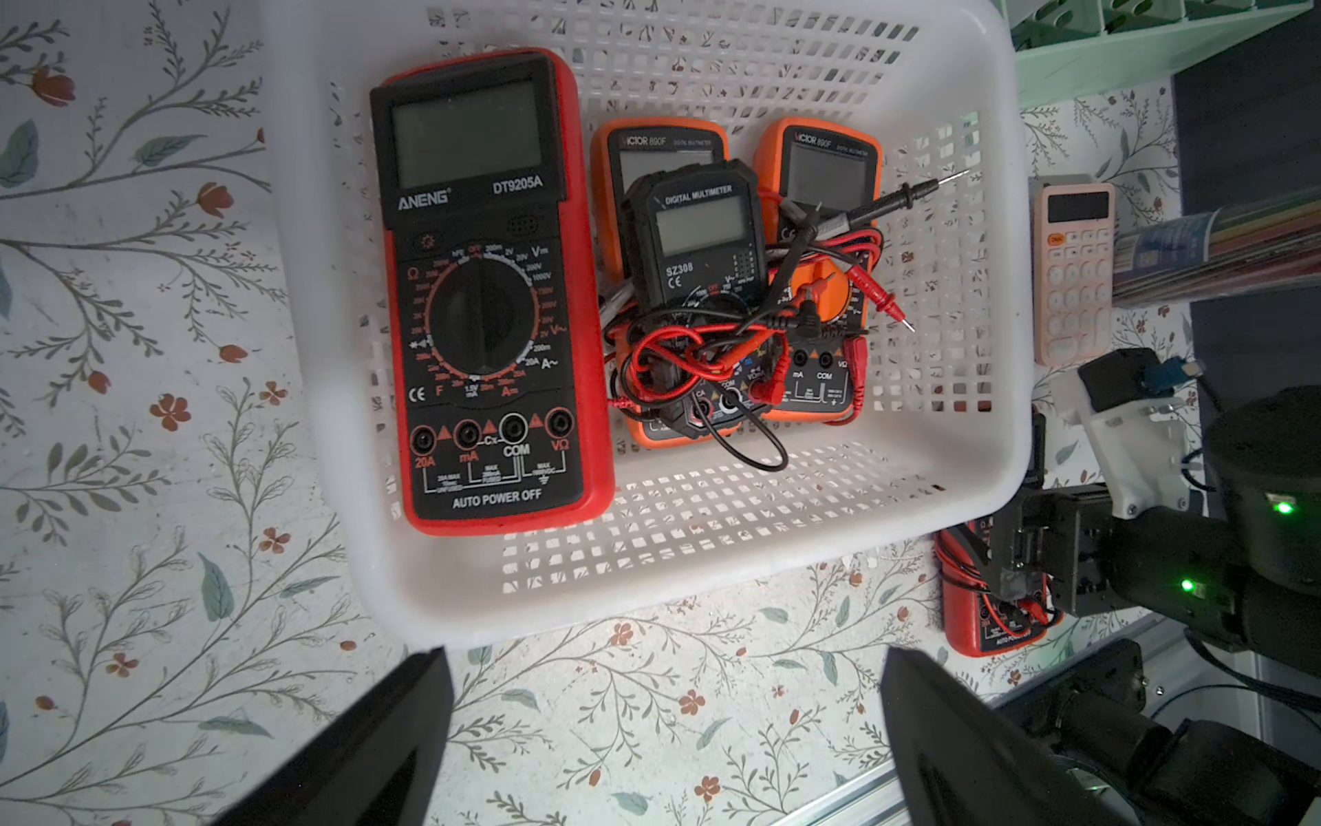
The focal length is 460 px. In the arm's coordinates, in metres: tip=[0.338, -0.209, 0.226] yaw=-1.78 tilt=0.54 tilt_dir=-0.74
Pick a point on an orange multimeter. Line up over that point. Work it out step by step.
Orange multimeter: at (819, 162)
Where the gripper would land: (565, 493)
Offset right in the picture ≈ 0.152 m
Offset up in the picture ≈ 0.194 m
Picture right, in the arm's axes = (cos(yaw), sin(yaw)) = (cos(-1.78), sin(-1.78)) = (-0.208, -0.978)
Picture up, in the arm's axes = (-sin(yaw), cos(yaw)) = (0.978, -0.208)
Move = offset right * picture right + offset up * picture up = 0.152 * (-0.208, -0.978) + 0.194 * (0.978, -0.208) = (0.158, -0.189) m
New position = tip + move = (0.338, -0.209) + (0.158, -0.189) = (0.496, -0.398) m
Length of the move = sqrt(0.158^2 + (-0.189)^2) = 0.246 m
Already lined up (within 0.02 m)? 0.246 >= 0.02, so no
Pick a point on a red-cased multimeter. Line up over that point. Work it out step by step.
Red-cased multimeter: at (506, 460)
Where the gripper would land: (565, 493)
Offset right in the picture ≈ -0.033 m
Offset up in the picture ≈ 0.033 m
Picture right, in the arm's axes = (cos(yaw), sin(yaw)) = (cos(-1.78), sin(-1.78)) = (-0.208, -0.978)
Picture up, in the arm's axes = (-sin(yaw), cos(yaw)) = (0.978, -0.208)
Move = offset right * picture right + offset up * picture up = -0.033 * (-0.208, -0.978) + 0.033 * (0.978, -0.208) = (0.039, 0.025) m
New position = tip + move = (0.338, -0.209) + (0.039, 0.025) = (0.377, -0.184) m
Length of the move = sqrt(0.039^2 + 0.025^2) = 0.046 m
Already lined up (within 0.02 m)? 0.046 >= 0.02, so no
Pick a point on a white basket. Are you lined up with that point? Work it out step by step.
White basket: at (901, 70)
Where the gripper would land: (565, 493)
Offset right in the picture ≈ 0.190 m
Offset up in the picture ≈ 0.237 m
Picture right, in the arm's axes = (cos(yaw), sin(yaw)) = (cos(-1.78), sin(-1.78)) = (-0.208, -0.978)
Picture up, in the arm's axes = (-sin(yaw), cos(yaw)) = (0.978, -0.208)
Move = offset right * picture right + offset up * picture up = 0.190 * (-0.208, -0.978) + 0.237 * (0.978, -0.208) = (0.192, -0.235) m
New position = tip + move = (0.338, -0.209) + (0.192, -0.235) = (0.530, -0.444) m
Length of the move = sqrt(0.192^2 + (-0.235)^2) = 0.303 m
Lined up (within 0.02 m)? 0.303 >= 0.02, so no
